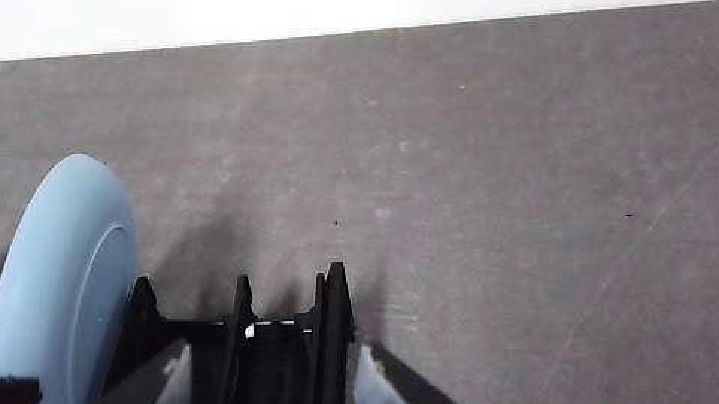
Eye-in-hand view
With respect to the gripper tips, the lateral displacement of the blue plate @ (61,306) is 10.6 cm to the left.
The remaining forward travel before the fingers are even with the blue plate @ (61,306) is 18.3 cm.
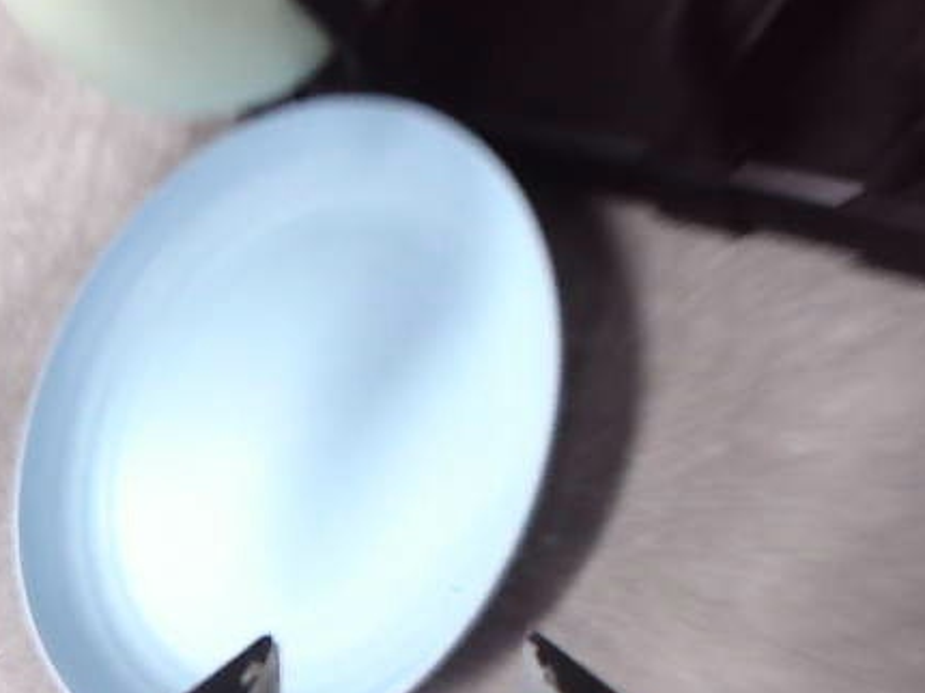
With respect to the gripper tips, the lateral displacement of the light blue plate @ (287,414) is 3.6 cm to the left.
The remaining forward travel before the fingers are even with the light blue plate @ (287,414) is 17.7 cm.
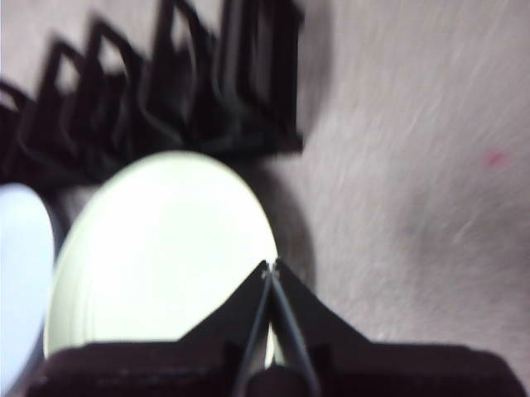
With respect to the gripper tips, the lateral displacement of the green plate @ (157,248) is 8.5 cm to the left.
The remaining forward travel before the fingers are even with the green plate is 13.3 cm.
